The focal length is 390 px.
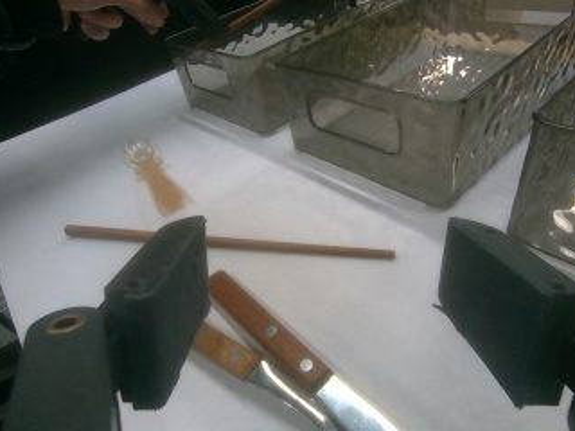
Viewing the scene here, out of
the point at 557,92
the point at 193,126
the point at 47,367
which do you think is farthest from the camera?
the point at 193,126

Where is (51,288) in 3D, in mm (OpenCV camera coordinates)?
(-164, 50, 268)

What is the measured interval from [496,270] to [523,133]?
263mm

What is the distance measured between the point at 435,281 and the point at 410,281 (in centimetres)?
1.3

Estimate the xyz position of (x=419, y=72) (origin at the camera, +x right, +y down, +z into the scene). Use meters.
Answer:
(0.141, -0.153, 0.415)

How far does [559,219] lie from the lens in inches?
7.60

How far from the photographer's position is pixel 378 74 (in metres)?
0.394

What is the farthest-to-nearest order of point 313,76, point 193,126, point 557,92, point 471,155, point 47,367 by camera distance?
point 193,126
point 313,76
point 471,155
point 557,92
point 47,367

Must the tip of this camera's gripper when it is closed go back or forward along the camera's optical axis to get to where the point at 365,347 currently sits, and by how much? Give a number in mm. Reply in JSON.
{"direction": "forward", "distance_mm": 82}

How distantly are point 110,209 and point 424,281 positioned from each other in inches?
10.06

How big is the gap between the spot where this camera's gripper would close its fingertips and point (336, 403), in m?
0.089

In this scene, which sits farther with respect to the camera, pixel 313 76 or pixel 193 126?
pixel 193 126

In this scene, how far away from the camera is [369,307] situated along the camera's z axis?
211mm

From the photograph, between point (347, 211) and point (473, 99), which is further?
point (347, 211)

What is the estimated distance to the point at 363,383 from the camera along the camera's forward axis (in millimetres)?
180

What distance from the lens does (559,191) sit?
185 millimetres

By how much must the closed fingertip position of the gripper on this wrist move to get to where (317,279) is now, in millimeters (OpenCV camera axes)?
(9, 29, 120)

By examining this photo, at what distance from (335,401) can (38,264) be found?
0.805 feet

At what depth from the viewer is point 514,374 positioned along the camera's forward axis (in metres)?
0.074

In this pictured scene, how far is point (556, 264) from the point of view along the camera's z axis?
0.205m

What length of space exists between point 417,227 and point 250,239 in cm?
11.0

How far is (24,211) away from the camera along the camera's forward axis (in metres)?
0.352

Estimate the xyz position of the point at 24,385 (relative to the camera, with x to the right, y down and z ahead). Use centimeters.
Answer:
(-3.5, 2.3, 5.1)

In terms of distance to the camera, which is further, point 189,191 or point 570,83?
point 189,191

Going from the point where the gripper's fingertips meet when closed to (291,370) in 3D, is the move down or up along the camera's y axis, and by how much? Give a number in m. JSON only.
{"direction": "down", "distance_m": 0.062}

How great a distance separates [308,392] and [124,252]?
0.178 m

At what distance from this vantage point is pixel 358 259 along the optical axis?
23.7 cm
